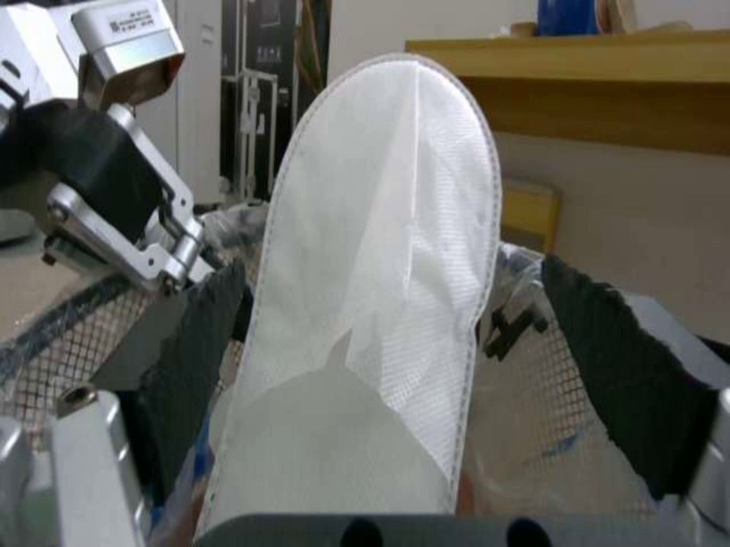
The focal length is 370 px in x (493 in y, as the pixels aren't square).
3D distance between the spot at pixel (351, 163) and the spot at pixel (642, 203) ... 176 cm
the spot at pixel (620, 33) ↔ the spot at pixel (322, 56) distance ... 180 cm
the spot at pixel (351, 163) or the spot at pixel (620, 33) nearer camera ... the spot at pixel (351, 163)
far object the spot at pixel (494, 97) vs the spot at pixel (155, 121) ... the spot at pixel (155, 121)
